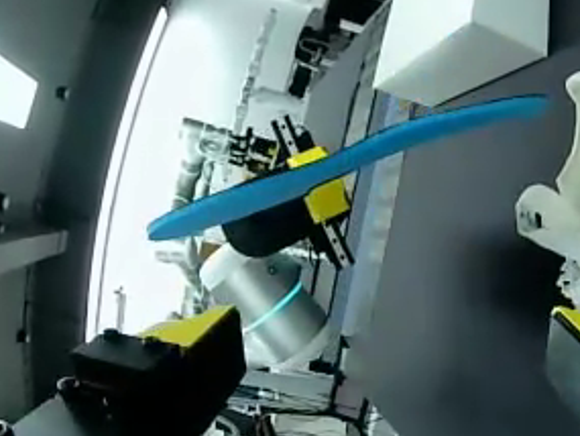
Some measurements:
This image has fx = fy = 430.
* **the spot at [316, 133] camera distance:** 85.0 in
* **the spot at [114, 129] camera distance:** 183.2 in
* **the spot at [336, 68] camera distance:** 80.9 in
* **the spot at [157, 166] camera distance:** 190.2 in
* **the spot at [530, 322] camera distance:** 18.3 in
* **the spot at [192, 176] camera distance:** 67.7 in
